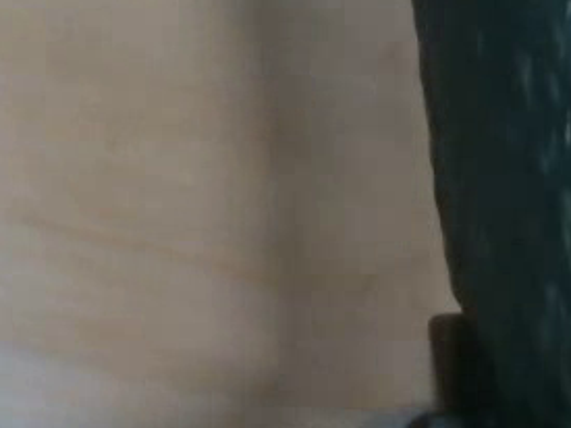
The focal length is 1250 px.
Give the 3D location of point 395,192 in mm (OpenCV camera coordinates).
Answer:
(22, -4, 247)

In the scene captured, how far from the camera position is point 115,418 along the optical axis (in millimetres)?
229

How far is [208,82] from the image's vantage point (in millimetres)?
243

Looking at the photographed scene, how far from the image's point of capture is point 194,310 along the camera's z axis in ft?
0.776

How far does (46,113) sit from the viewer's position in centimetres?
23.6

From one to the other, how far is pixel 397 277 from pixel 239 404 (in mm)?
39

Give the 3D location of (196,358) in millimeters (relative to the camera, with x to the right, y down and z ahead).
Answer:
(-16, 27, 235)

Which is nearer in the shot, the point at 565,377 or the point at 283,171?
the point at 565,377

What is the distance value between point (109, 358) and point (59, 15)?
6.5cm

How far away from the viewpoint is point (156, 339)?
23.4 centimetres

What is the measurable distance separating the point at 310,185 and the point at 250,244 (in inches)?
0.65

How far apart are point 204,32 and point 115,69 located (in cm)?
1.9

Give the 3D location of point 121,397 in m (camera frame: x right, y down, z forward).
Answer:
(-0.030, 0.033, 0.230)

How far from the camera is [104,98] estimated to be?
0.781ft

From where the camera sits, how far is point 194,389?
0.234m

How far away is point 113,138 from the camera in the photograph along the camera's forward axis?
238mm

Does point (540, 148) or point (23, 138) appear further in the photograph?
point (23, 138)

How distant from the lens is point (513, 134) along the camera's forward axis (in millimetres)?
158

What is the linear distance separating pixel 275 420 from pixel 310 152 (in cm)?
5.2
